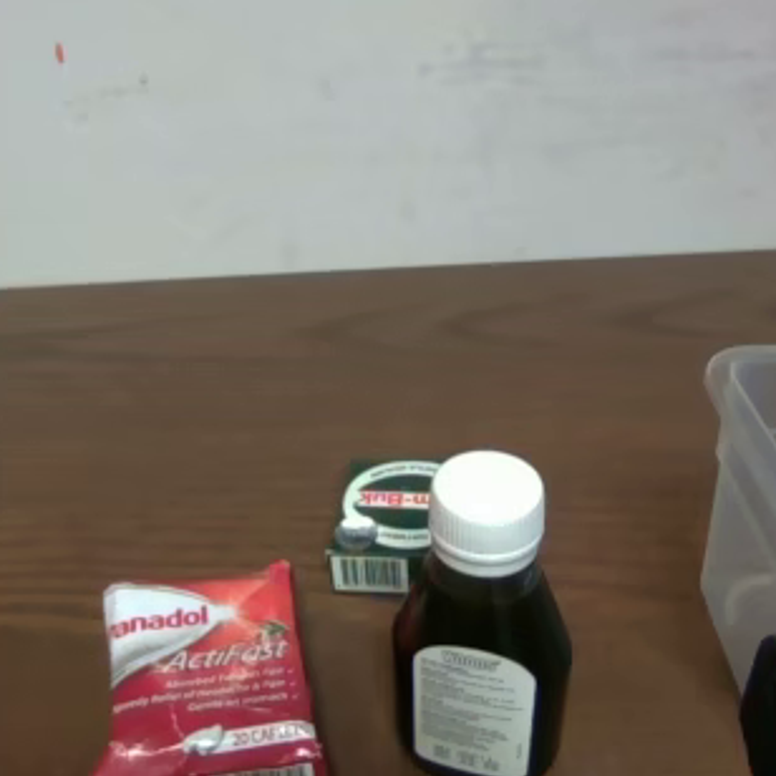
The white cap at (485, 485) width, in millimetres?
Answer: 29 mm
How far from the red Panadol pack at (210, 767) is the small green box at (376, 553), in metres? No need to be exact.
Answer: 0.11 m
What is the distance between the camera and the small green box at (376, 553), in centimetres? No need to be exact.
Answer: 32 cm
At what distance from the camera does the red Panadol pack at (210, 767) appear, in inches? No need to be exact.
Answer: 9 in
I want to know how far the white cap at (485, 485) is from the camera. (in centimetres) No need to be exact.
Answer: 21 cm
